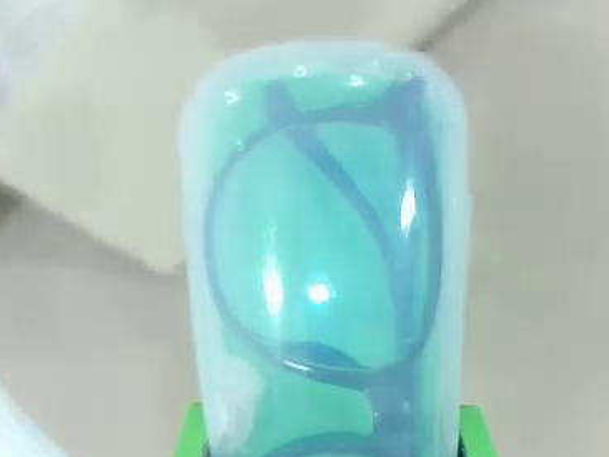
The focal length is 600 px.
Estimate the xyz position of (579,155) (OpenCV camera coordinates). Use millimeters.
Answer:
(158, -45, 324)

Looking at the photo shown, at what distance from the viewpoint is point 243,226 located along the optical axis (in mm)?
117

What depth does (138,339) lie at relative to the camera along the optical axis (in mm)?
373

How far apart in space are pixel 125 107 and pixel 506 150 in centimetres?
20.5

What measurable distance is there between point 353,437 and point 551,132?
264mm

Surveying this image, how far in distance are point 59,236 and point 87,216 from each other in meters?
0.085

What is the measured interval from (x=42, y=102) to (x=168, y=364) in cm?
19.1

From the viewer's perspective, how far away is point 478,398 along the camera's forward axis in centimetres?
35.8

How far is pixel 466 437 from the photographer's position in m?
0.125

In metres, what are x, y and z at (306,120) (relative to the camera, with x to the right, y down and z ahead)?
(0.000, -0.021, 0.114)

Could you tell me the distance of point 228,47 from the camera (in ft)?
0.876

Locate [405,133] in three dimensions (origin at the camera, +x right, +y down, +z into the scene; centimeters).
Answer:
(1.9, -1.8, 11.4)

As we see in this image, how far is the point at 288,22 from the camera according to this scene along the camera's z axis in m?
0.269

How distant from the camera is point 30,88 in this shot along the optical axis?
24.7 centimetres

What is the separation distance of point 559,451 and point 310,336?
326mm

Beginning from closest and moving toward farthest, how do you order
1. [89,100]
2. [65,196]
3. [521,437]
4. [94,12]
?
[94,12], [89,100], [65,196], [521,437]

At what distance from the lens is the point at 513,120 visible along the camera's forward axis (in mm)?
324

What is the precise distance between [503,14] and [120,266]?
0.270 m

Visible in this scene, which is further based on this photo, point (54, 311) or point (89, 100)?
point (54, 311)

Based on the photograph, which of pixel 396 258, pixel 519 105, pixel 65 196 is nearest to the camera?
pixel 396 258

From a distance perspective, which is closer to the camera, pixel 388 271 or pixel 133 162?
pixel 388 271

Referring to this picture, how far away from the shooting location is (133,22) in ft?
0.807
